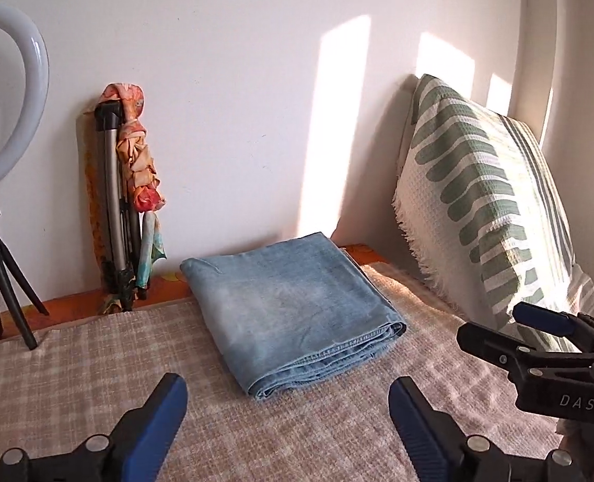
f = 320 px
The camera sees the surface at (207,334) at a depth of 414mm.
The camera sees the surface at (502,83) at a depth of 763mm.
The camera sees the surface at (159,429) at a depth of 78mm.
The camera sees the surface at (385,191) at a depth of 722mm.
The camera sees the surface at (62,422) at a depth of 243mm.
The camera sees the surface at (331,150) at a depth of 601mm.
